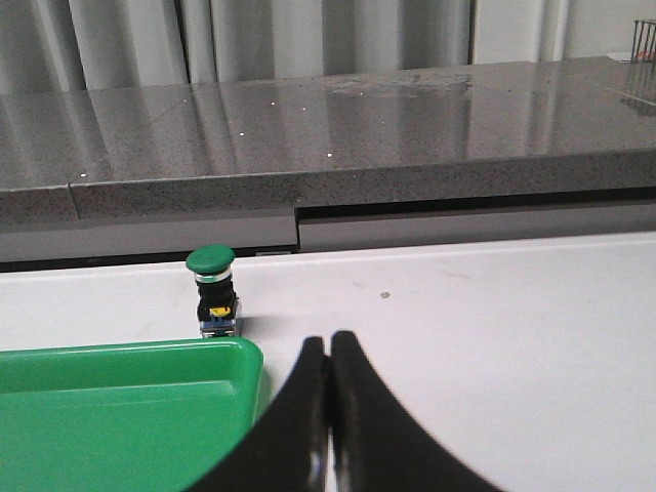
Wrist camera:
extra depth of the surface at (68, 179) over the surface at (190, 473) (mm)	218
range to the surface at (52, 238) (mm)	558
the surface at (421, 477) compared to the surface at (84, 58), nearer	surface at (421, 477)
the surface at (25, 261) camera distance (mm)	573
